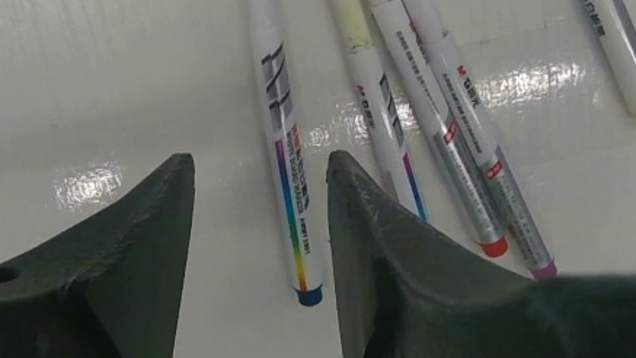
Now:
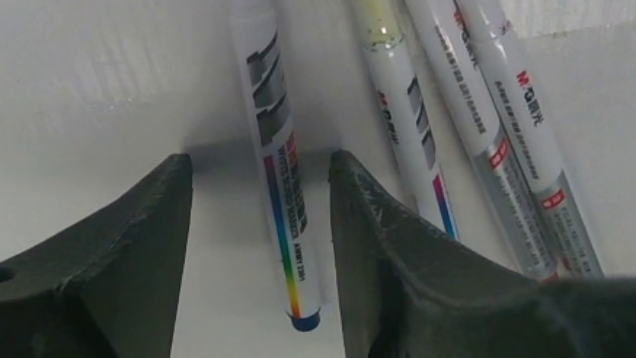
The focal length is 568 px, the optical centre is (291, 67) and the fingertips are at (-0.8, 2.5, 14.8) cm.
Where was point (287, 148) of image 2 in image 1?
[292, 133]
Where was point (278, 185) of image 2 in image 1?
[286, 165]
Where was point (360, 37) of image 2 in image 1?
[343, 42]
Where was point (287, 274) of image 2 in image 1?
[294, 246]
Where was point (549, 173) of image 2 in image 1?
[488, 147]
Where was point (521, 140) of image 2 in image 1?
[465, 120]
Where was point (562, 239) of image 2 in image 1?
[505, 204]
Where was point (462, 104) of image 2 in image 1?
[419, 92]
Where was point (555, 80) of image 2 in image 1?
[484, 74]
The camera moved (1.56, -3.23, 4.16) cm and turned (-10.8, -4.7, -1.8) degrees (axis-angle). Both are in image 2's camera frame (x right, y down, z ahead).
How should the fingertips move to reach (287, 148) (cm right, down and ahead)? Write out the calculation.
Same point in image 1: (292, 133)
Lens distortion: small
Corrected for the turn = (292, 133) rotated by (10.8, 4.7, 1.8) degrees = (338, 26)
Disparity in y = 26 − 148 = -122 px
Pixels from centre = 26 − 67 = -41 px
Depth = (focal length × move down − pixels from centre × move ahead) / disparity = (568 × (-3.23) − (-41) × 4.16) / (-122) = (-1834.64 − (-170.56)) / (-122) = -1664.08 / (-122) = 13.6 cm
Right of the camera = (x − centre x) × depth / focal length = (287 − 291) × 13.6 / 568 = -0.1 cm
Down from the camera = (y − centre y) × depth / focal length = (148 − 67) × 13.6 / 568 = 1.9 cm
Offset = (right, down, depth) − fingertips = (-0.1, 1.9, 13.6) − (-0.8, 2.5, 14.8) = (0.7, -0.6, -1.2) cm
Between the fingers? maybe
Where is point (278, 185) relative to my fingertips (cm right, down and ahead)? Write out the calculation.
Same point in image 1: (286, 165)
Lens distortion: small
Corrected for the turn = (286, 165) rotated by (10.8, 4.7, 1.8) degrees = (331, 58)
Disparity in y = 58 − 185 = -127 px
Pixels from centre = 58 − 67 = -9 px
Depth = (focal length × move down − pixels from centre × move ahead) / disparity = (568 × (-3.23) − (-9) × 4.16) / (-127) = (-1834.64 − (-37.44)) / (-127) = -1797.2 / (-127) = 14.2 cm
Right of the camera = (x − centre x) × depth / focal length = (278 − 291) × 14.2 / 568 = -0.3 cm
Down from the camera = (y − centre y) × depth / focal length = (185 − 67) × 14.2 / 568 = 2.9 cm
Offset = (right, down, depth) − fingertips = (-0.3, 2.9, 14.2) − (-0.8, 2.5, 14.8) = (0.5, 0.4, -0.6) cm
Between the fingers? yes
